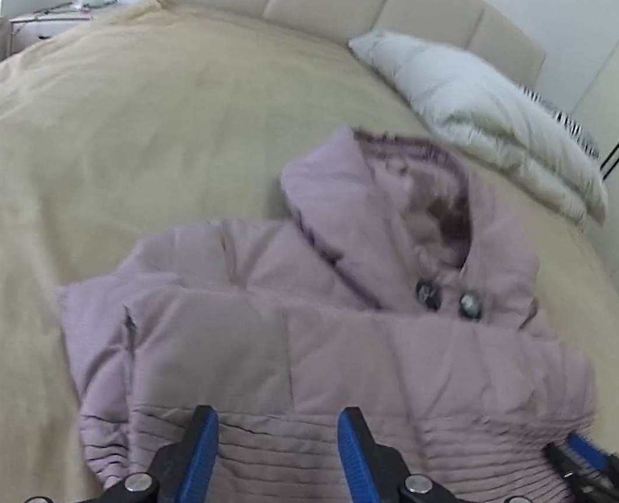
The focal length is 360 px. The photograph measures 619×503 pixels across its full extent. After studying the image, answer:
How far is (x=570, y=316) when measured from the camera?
17.56 inches

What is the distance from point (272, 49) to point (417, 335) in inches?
35.05

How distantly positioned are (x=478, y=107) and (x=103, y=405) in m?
0.857

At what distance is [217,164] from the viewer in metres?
0.314

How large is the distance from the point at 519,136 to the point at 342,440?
89.6cm

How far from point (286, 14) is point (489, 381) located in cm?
152.1

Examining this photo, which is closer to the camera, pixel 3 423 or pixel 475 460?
pixel 3 423

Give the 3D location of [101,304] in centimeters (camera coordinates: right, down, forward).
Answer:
(-9.1, 2.0, 13.8)

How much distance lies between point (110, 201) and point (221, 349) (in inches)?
6.57

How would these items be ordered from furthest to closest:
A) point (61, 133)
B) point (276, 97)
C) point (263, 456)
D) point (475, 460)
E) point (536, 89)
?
point (536, 89) → point (276, 97) → point (61, 133) → point (475, 460) → point (263, 456)

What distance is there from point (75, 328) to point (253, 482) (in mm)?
103

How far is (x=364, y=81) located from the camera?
950mm

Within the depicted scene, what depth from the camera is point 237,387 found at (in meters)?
0.122

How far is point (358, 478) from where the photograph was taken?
78 mm

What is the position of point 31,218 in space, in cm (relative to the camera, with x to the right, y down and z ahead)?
(-18.2, -3.2, 18.7)

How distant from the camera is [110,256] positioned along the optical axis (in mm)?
194

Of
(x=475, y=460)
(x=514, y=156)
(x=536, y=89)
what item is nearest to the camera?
(x=475, y=460)

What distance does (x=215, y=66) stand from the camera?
1.817 ft

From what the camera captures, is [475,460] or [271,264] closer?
[475,460]

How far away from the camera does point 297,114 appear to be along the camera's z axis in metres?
0.496

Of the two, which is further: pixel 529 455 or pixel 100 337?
pixel 529 455

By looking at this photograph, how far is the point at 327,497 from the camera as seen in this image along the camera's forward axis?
106 millimetres

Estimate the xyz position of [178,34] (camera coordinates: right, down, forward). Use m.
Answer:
(-0.283, -0.530, 0.696)
